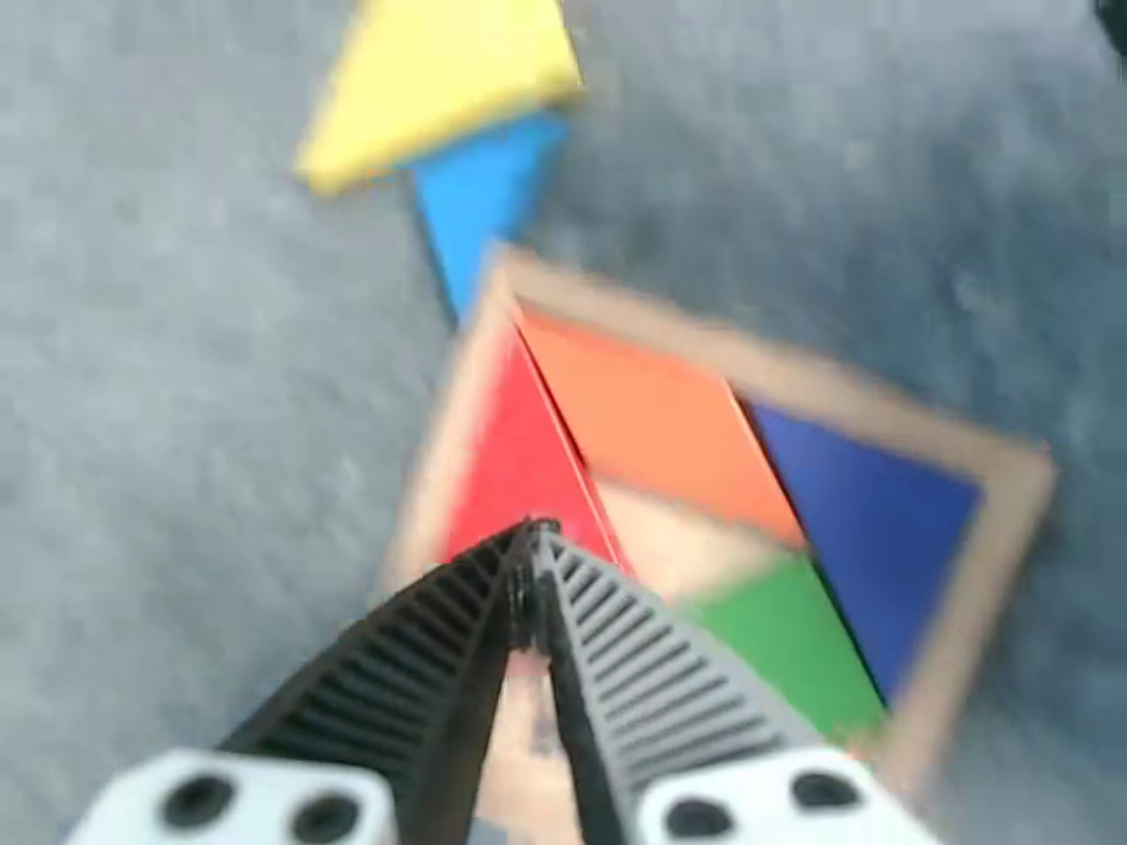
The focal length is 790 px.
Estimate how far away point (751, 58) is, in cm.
17.5
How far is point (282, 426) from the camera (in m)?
0.210
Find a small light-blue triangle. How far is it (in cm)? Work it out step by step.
Location: (485, 198)
Opposite edges: (418, 162), (522, 227)
Size in pixels = sqrt((522 - 418)**2 + (227 - 162)**2) = 123 px
True size ~ 3.0 cm
Distance from the camera = focal length * true size / size in pixels = 790 * 3.0 / 123 = 19.3 cm
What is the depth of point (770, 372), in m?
0.171
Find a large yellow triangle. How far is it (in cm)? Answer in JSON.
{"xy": [442, 80], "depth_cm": 18.6}
